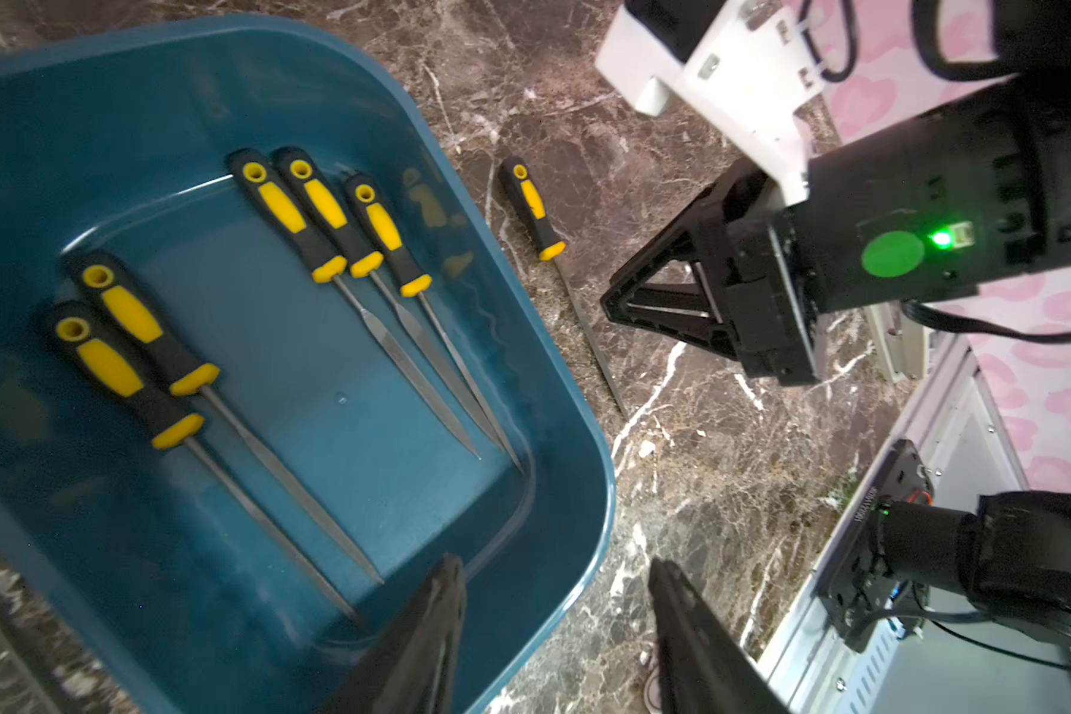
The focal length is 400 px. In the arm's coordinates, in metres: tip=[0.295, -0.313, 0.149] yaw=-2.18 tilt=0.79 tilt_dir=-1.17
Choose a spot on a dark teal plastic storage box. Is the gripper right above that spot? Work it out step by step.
Dark teal plastic storage box: at (125, 112)
Spot straight below the gripper: (437, 500)
Error right in the picture ~ -0.124 m
Error up in the picture ~ 0.139 m
Picture right, in the arm's axes = (cos(yaw), sin(yaw)) = (cos(-2.18), sin(-2.18)) = (-0.572, -0.820)
Picture up, in the arm's axes = (-sin(yaw), cos(yaw)) = (0.820, -0.572)
Move = error right * picture right + error up * picture up = -0.124 * (-0.572, -0.820) + 0.139 * (0.820, -0.572) = (0.185, 0.022) m
New position = tip + move = (0.295, -0.313) + (0.185, 0.022) = (0.480, -0.291) m
Distance to move = sqrt(0.185**2 + 0.022**2) = 0.186 m
Lined up (within 0.02 m)? 0.186 >= 0.02, so no
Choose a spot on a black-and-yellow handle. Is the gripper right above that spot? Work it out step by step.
Black-and-yellow handle: at (82, 335)
Spot straight below the gripper: (437, 500)
Error right in the picture ~ -0.136 m
Error up in the picture ~ 0.067 m
Picture right, in the arm's axes = (cos(yaw), sin(yaw)) = (cos(-2.18), sin(-2.18)) = (-0.572, -0.820)
Picture up, in the arm's axes = (-sin(yaw), cos(yaw)) = (0.820, -0.572)
Move = error right * picture right + error up * picture up = -0.136 * (-0.572, -0.820) + 0.067 * (0.820, -0.572) = (0.133, 0.073) m
New position = tip + move = (0.295, -0.313) + (0.133, 0.073) = (0.428, -0.240) m
Distance to move = sqrt(0.133**2 + 0.073**2) = 0.152 m
Lined up (within 0.02 m)? 0.152 >= 0.02, so no
